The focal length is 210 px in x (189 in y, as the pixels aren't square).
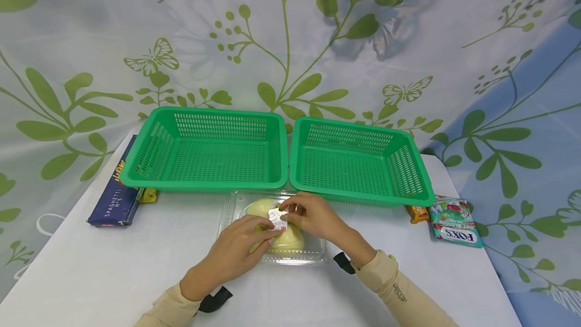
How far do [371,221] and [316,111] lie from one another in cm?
36.8

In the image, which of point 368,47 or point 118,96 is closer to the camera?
point 368,47

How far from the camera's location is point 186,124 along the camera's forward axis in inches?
24.50

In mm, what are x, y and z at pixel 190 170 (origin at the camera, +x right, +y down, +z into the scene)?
(-261, 19, 576)

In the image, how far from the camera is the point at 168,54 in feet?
1.610

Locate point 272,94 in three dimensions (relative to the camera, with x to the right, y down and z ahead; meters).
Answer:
(-0.039, -0.206, 0.570)

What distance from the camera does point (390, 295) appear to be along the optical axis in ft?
1.085

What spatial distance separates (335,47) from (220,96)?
0.317 meters

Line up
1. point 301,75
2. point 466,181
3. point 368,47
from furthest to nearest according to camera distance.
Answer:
1. point 466,181
2. point 301,75
3. point 368,47

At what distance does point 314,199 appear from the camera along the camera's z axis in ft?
1.290

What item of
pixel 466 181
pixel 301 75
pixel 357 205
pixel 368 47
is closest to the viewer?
pixel 368 47

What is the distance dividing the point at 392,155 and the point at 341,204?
24.8cm

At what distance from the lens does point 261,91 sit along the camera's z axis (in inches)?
22.11

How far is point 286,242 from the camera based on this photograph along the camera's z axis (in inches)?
16.83

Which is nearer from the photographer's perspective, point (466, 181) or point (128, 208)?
point (128, 208)

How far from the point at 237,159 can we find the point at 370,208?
399mm

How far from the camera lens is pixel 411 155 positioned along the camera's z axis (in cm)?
58.9

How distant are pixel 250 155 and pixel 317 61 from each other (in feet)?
1.070

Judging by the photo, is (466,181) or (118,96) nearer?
(118,96)

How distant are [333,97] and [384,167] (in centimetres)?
29.7

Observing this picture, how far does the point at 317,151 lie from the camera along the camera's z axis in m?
0.673

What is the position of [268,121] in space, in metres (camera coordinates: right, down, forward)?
(-0.052, -0.137, 0.607)

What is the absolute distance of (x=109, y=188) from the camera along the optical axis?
48.9cm
